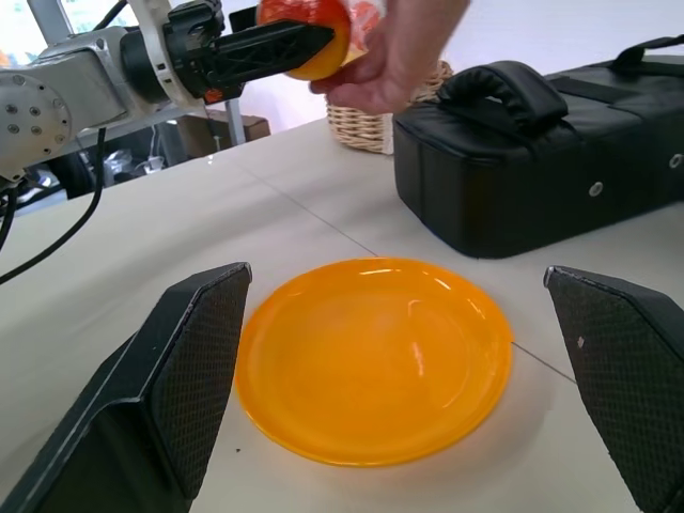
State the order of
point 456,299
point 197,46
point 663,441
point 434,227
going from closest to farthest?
point 663,441 < point 197,46 < point 456,299 < point 434,227

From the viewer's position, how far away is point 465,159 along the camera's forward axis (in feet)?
1.14

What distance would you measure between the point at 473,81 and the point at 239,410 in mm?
353

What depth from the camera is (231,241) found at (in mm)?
484

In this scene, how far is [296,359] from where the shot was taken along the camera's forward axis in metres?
0.31

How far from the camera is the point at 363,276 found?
36.8 centimetres

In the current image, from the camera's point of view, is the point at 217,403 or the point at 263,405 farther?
the point at 263,405

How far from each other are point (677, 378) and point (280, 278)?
0.36m

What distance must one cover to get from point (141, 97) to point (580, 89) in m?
0.43

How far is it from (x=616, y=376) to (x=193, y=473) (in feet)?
0.25

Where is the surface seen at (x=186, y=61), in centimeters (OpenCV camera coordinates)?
(-9.6, -12.5, 26.9)

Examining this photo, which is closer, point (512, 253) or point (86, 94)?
point (86, 94)

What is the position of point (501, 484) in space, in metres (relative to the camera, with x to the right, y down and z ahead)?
(0.086, 0.119, 0.216)

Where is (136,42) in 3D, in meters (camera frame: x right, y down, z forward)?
(-0.132, -0.141, 0.275)

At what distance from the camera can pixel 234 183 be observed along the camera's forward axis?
630 mm

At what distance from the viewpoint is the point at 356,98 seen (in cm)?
29.4

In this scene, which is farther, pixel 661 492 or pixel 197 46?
pixel 197 46

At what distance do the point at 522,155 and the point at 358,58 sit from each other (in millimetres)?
153

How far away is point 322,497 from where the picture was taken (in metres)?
0.23

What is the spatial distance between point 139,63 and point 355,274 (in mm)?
225

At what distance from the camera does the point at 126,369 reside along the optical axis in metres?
0.06

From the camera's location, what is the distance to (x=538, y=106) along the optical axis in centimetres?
34.5

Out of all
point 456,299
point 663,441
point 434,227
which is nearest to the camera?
point 663,441
